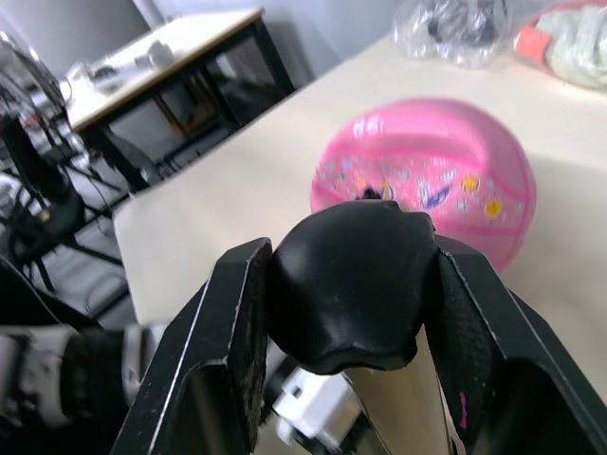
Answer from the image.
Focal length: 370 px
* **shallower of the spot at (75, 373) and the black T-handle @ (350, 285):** the black T-handle @ (350, 285)
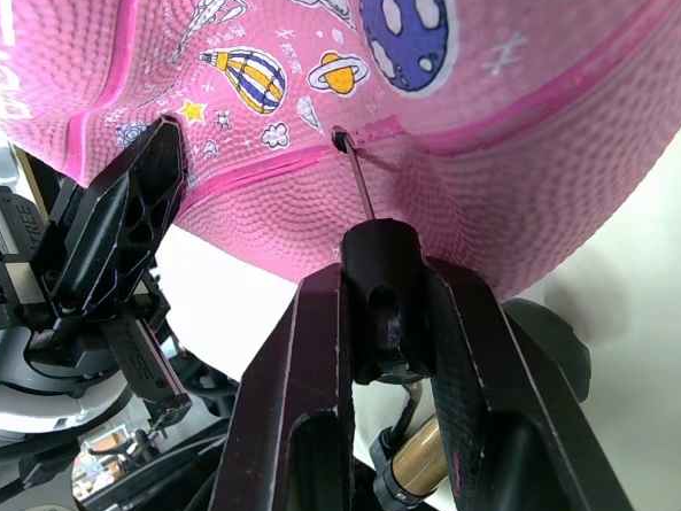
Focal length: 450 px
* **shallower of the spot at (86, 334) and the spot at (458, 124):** the spot at (458, 124)
